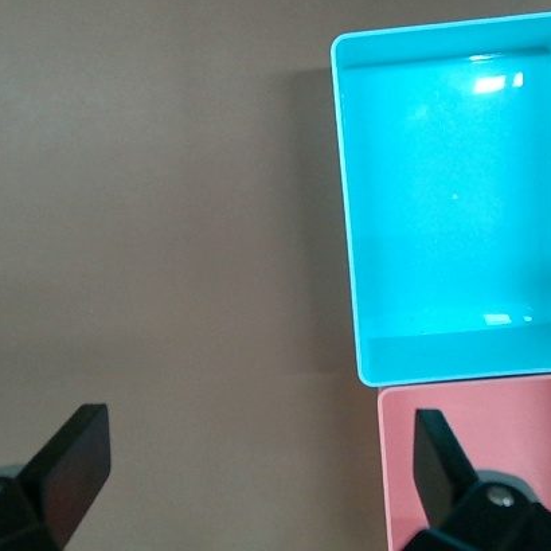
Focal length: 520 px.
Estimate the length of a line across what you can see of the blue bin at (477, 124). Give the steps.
Real size ≈ 31.6 cm
Opposite edges: (470, 21), (501, 375)
Size in pixels = sqrt((501 - 470)^2 + (375 - 21)^2) = 355 px
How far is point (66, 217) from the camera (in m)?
0.57
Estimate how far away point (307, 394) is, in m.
0.59
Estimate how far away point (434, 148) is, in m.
0.55
